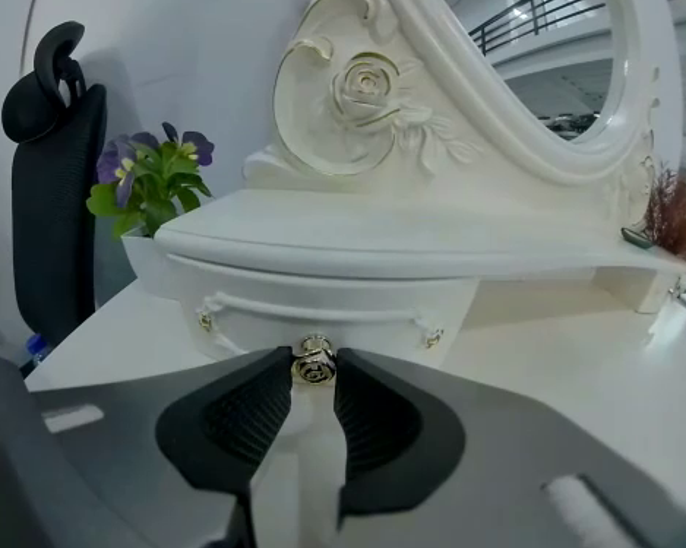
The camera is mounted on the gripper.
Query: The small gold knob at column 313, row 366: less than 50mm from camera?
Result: no
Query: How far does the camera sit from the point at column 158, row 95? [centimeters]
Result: About 20.9cm.
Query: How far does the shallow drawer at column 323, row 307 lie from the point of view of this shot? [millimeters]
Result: Roughly 112mm.
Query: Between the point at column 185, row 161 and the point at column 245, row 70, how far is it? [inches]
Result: Just about 6.8in.
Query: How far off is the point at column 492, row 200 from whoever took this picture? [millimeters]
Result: Close to 232mm.
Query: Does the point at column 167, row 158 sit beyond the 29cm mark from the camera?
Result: no
